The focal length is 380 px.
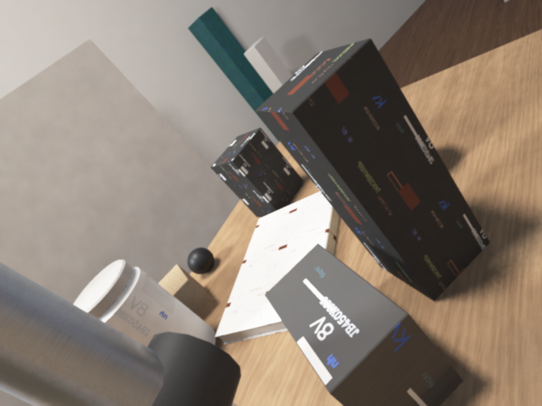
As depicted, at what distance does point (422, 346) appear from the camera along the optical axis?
22.8 cm

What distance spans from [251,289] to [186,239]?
578mm

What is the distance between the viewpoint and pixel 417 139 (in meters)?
0.263

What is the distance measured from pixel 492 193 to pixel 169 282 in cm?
40.6

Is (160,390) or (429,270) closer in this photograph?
(160,390)

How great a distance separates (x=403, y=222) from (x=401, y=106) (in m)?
0.083

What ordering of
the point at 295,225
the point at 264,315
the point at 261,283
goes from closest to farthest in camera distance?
the point at 264,315
the point at 261,283
the point at 295,225

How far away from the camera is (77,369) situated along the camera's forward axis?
0.170 meters

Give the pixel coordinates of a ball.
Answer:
(200, 260)

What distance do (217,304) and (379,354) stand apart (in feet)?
1.093

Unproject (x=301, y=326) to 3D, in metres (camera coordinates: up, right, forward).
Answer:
(-0.087, 0.022, 0.265)

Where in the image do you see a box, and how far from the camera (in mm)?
(376, 166), 256 mm

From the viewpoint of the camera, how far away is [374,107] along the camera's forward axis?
0.245 metres

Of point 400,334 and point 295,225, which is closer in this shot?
point 400,334

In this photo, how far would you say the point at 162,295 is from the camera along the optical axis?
417mm

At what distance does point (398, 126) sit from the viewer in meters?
0.255

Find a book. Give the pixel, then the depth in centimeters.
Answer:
(272,262), 47.2 centimeters

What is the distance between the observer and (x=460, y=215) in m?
0.293

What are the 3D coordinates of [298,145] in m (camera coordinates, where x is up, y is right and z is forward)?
(0.042, 0.020, 0.270)

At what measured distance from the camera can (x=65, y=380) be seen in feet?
0.551
